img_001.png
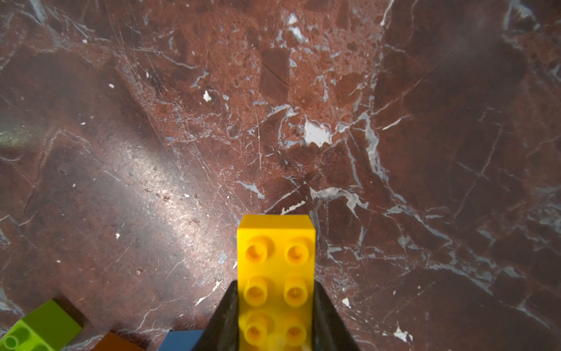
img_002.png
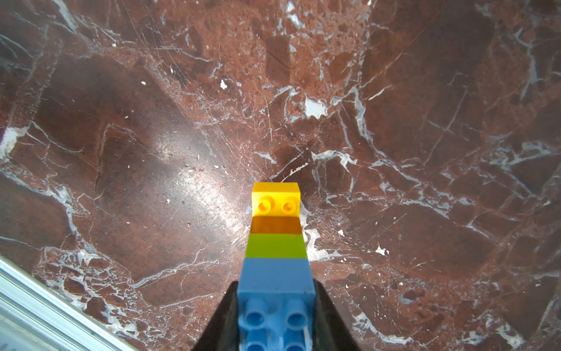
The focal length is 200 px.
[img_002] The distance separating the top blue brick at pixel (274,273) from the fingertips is 13 mm.
